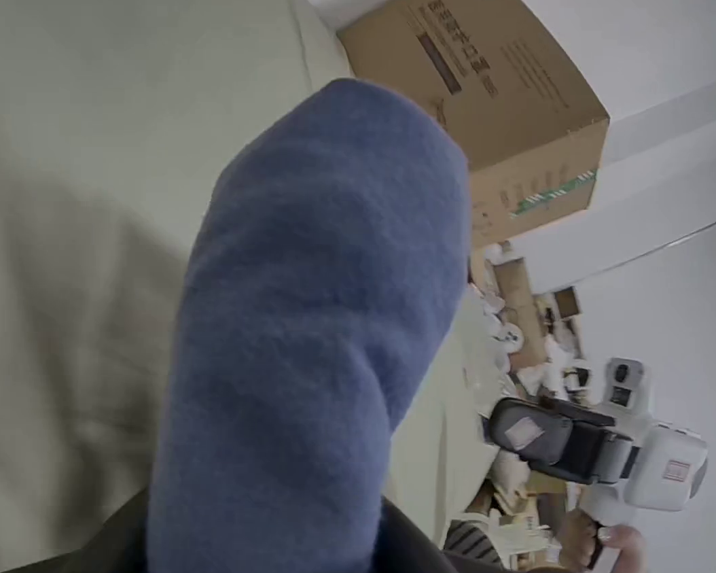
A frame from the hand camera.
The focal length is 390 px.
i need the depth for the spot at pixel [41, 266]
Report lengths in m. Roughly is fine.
Roughly 0.12 m from the viewpoint.
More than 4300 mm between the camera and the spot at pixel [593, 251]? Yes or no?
No
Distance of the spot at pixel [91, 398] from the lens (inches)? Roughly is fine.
About 5 in from the camera.
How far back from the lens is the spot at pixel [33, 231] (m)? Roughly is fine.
0.12 m.
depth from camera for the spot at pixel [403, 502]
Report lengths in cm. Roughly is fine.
I'd say 36 cm.
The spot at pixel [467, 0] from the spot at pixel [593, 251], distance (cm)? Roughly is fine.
It comes to 238 cm.
